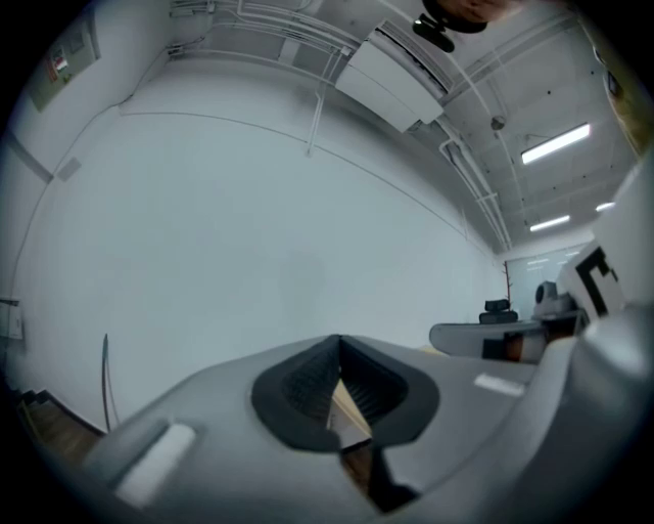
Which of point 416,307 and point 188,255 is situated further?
point 416,307

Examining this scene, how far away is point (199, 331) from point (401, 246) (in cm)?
133.7

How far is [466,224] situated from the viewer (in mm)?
2150

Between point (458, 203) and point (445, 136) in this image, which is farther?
point (458, 203)

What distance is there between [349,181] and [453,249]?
160.8 centimetres

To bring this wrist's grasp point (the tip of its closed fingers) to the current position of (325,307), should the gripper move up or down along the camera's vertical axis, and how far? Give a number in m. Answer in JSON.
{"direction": "down", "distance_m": 0.189}

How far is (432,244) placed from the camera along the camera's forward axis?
1.41 metres

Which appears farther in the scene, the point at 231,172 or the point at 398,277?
the point at 398,277

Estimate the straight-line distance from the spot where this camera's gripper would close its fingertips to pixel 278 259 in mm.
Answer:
654

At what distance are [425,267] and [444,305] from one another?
0.49m

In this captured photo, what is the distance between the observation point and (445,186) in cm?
205.6

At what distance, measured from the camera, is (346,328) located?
31.62 inches

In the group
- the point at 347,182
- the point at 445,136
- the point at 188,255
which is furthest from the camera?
the point at 445,136

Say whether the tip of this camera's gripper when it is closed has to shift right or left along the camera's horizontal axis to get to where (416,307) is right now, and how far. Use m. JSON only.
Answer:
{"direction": "right", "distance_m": 0.662}

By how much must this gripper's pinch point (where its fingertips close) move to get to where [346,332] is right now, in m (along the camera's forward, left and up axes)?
(0.687, -0.076, -0.339)

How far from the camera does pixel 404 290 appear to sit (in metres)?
1.07

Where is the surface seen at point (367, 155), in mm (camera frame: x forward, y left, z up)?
(1213, -321, 949)

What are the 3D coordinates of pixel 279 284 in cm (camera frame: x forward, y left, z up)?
(68.9, 24.1, -10.9)

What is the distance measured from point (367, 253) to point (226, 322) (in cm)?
85.1

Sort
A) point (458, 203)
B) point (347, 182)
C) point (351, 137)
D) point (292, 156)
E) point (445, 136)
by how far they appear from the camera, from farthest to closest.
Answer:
point (458, 203) → point (445, 136) → point (351, 137) → point (347, 182) → point (292, 156)

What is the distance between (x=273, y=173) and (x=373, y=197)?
732 millimetres

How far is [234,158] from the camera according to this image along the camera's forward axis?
2.199ft

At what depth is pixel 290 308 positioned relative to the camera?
0.69 metres

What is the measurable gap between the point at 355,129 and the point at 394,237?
114.6 cm

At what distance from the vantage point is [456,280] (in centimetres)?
155.7

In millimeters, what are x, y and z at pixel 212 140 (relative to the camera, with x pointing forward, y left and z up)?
(612, 679, 681)

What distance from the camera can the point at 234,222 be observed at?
637 millimetres
